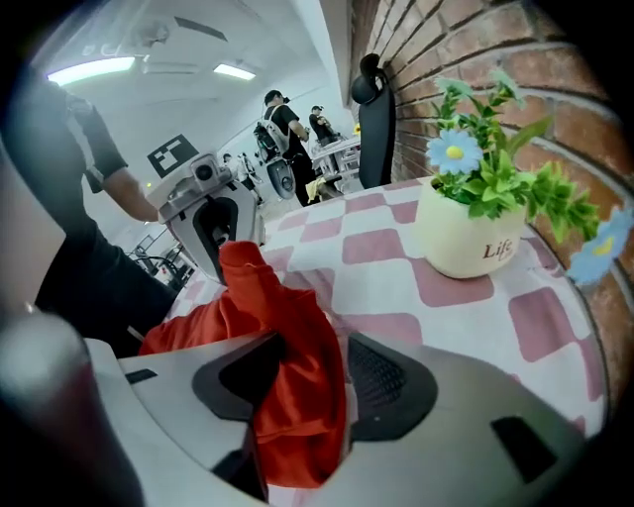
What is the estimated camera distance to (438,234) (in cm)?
11.3

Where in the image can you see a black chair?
(374, 119)

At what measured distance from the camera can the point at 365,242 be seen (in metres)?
0.207

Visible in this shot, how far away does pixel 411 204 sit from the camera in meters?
0.222

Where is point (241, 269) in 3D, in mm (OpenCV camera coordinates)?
(-41, 6, 82)

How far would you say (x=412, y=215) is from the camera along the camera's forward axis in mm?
203

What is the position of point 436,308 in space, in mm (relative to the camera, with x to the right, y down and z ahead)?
(114, 45, 110)

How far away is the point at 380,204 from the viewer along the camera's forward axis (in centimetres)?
25.8

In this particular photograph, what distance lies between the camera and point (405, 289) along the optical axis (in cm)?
13.6

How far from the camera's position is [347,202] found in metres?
0.313

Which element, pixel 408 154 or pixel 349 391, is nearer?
pixel 349 391

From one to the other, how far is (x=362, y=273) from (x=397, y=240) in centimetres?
7.1

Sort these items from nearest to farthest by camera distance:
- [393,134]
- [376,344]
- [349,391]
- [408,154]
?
1. [376,344]
2. [349,391]
3. [393,134]
4. [408,154]

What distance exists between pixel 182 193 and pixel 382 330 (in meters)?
0.242

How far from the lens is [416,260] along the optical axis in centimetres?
15.2

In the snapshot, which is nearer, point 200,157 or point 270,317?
point 270,317

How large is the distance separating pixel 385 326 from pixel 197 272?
0.504m

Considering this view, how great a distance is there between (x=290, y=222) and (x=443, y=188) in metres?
0.305
